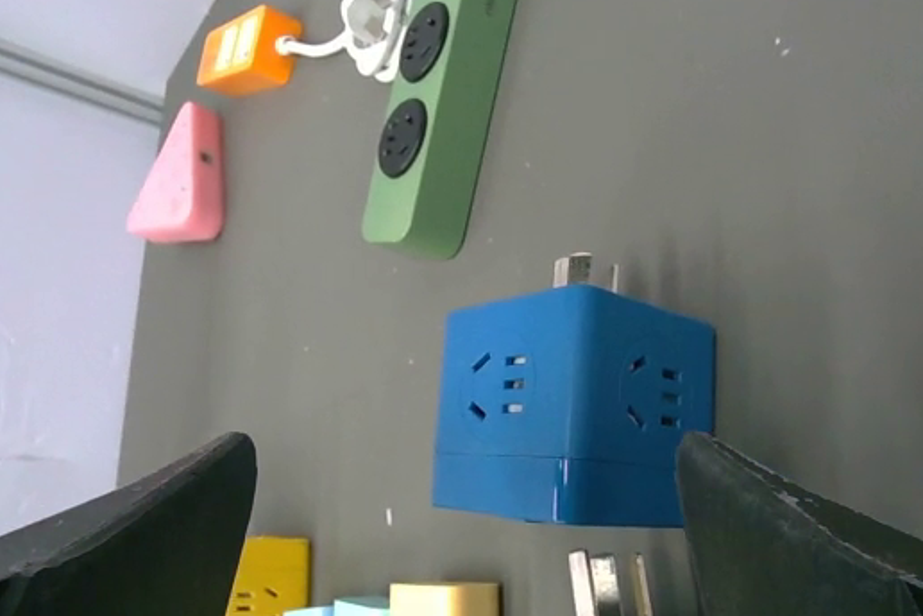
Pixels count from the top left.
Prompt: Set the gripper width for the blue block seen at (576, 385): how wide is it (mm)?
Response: 77 mm

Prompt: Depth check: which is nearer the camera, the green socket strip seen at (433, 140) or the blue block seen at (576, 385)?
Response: The blue block

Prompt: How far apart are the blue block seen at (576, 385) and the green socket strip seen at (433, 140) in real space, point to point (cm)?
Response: 17.1 cm

